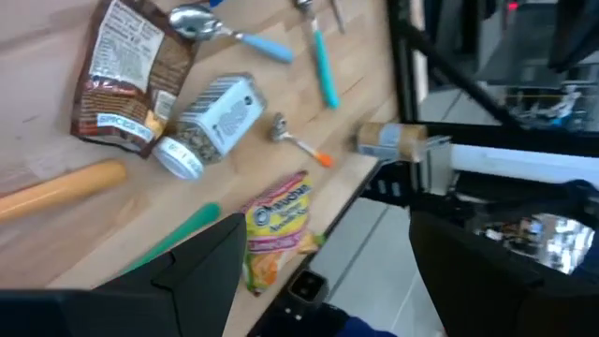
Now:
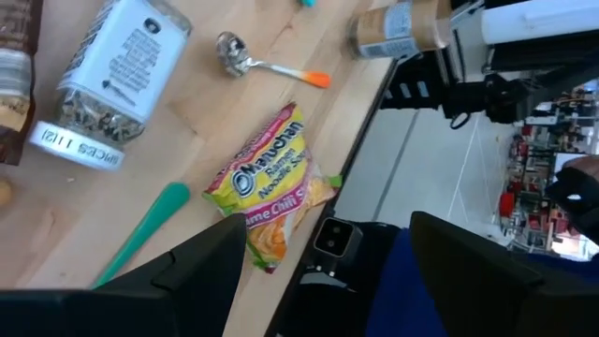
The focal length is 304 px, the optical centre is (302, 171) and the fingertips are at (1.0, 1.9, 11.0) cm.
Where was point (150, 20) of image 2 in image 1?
[248, 96]
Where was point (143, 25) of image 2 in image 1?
[244, 99]
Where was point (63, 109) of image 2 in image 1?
[184, 134]
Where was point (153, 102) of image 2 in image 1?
[232, 145]
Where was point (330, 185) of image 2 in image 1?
[315, 241]
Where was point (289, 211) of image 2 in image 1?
[286, 248]
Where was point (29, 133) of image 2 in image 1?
[159, 143]
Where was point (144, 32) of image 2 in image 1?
[243, 103]
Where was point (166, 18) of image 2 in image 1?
[256, 97]
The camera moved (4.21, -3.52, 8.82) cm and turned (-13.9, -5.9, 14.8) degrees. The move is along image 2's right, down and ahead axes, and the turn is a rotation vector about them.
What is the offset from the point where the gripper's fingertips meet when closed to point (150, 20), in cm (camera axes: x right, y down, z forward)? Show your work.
Match in image 1: (248, 96)
Lens distortion: small
With the camera's turn undone = (248, 96) rotated by (13.9, 5.9, -14.8) degrees = (248, 28)
Shift in x = 248 − 150 = 98 px
Pixels from centre = 248 − 302 = -54 px
Depth = (focal length × move right − pixels from centre × move ahead) ÷ shift = (304 × 4.21 − (-54) × 8.82) ÷ 98 = (1279.84 − (-476.28)) ÷ 98 = 1756.12 ÷ 98 = 17.9 cm
Right of the camera ≈ -9.0 cm
Down from the camera ≈ -9.0 cm
Offset = (right, down, depth) − fingertips = (-9.0, -9.0, 17.9) − (1.0, 1.9, 11.0) = (-10.0, -10.9, 6.9) cm
Is that point where the fingertips would close? no
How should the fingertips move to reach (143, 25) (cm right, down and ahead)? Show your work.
Match in image 1: (244, 99)
Lens distortion: small
With the camera's turn undone = (244, 99) rotated by (13.9, 5.9, -14.8) degrees = (245, 33)
Shift in x = 245 − 143 = 102 px
Pixels from centre = 245 − 302 = -57 px
Depth = (focal length × move right − pixels from centre × move ahead) ÷ shift = (304 × 4.21 − (-57) × 8.82) ÷ 102 = (1279.84 − (-502.74)) ÷ 102 = 1782.58 ÷ 102 = 17.5 cm
Right of the camera = (x − centre x) × depth ÷ focal length = (143 − 302) × 17.5 ÷ 304 = -9.2 cm
Down from the camera = (y − centre y) × depth ÷ focal length = (25 − 171) × 17.5 ÷ 304 = -8.4 cm
Offset = (right, down, depth) − fingertips = (-9.2, -8.4, 17.5) − (1.0, 1.9, 11.0) = (-10.2, -10.3, 6.5) cm
Is that point where the fingertips would close? no
